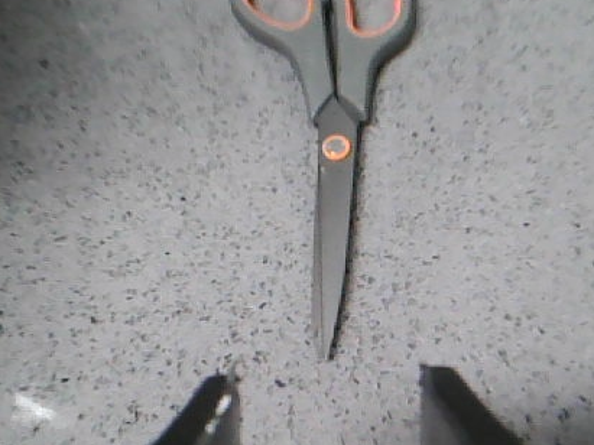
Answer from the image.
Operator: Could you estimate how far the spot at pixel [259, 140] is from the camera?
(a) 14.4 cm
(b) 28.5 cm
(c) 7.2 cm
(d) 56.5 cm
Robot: (b) 28.5 cm
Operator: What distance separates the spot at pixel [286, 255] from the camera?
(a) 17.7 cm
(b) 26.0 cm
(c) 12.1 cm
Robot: (b) 26.0 cm
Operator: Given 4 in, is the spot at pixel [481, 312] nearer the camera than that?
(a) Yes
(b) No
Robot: (b) No
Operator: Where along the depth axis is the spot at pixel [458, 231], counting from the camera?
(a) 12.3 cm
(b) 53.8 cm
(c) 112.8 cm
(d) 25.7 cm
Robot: (d) 25.7 cm
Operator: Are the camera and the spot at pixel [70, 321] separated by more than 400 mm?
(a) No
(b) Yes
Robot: (a) No
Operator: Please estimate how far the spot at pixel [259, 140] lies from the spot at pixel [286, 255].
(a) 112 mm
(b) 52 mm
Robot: (b) 52 mm
